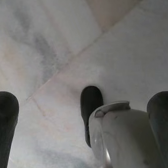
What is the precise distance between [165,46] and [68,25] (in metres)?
0.298

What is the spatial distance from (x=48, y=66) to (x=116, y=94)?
22.6 centimetres

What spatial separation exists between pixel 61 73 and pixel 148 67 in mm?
266

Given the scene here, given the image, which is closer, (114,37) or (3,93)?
(3,93)

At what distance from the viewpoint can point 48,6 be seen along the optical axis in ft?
1.983

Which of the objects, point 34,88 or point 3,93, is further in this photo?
point 34,88

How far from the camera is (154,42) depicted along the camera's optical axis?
2.031ft

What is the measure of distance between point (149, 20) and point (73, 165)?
0.504 meters

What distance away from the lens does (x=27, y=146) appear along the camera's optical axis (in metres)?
0.617

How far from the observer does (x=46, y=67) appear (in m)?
0.609

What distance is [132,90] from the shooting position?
621 mm

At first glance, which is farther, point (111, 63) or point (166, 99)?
point (111, 63)

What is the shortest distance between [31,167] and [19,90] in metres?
0.253

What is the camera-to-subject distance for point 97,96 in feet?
1.940

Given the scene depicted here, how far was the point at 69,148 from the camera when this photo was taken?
62.2cm

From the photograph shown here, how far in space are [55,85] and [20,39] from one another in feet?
0.577

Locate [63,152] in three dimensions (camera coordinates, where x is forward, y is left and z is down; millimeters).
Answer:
(622, 64, 219)

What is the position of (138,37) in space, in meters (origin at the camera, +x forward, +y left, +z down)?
(0.616, -0.161, -0.139)

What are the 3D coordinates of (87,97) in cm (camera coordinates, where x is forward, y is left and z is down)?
(59.0, -1.0, 4.1)

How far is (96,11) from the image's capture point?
61.2 centimetres

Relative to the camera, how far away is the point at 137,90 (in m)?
0.622
